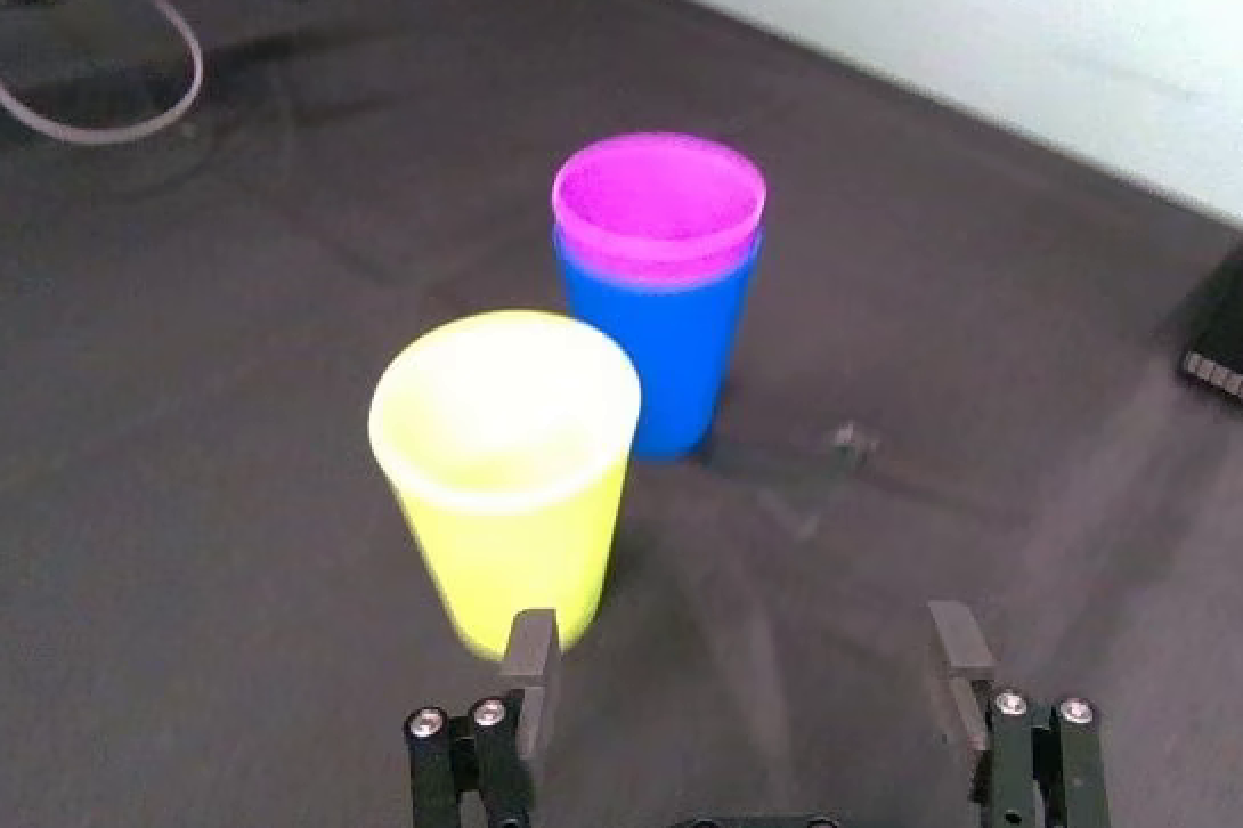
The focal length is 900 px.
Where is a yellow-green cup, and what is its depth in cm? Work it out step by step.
Pixel: (505, 414)
Endpoints: (459, 633), (524, 311)
Size in the image = √((524 − 459)² + (633 − 311)²) = 328 px
Physical size ≈ 9.3 cm
Depth = focal length × physical size ÷ size in the image = 900 × 9.3 ÷ 328 = 25.5 cm
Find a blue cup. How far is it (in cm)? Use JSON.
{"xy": [671, 327], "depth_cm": 26.8}
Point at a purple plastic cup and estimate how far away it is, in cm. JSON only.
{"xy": [653, 206], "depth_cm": 30.8}
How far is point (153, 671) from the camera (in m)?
0.245
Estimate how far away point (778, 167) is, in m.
0.474
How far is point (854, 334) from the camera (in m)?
0.375
